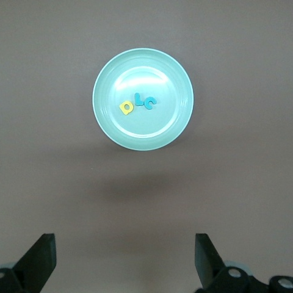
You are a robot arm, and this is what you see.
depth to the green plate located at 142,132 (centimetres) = 49
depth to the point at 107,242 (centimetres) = 55
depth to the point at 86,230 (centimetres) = 54
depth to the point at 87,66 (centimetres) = 47
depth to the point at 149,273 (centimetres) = 57
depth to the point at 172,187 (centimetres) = 53
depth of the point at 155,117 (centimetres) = 49
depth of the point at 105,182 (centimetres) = 52
